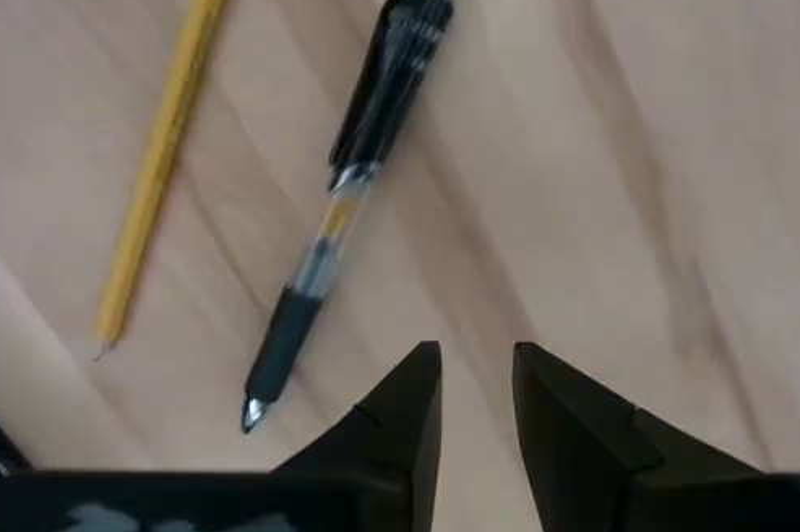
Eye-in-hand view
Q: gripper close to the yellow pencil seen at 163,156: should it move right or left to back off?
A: Right.
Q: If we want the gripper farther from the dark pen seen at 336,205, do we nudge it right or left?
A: Right.
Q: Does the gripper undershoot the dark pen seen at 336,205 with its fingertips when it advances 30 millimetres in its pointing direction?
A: Yes.
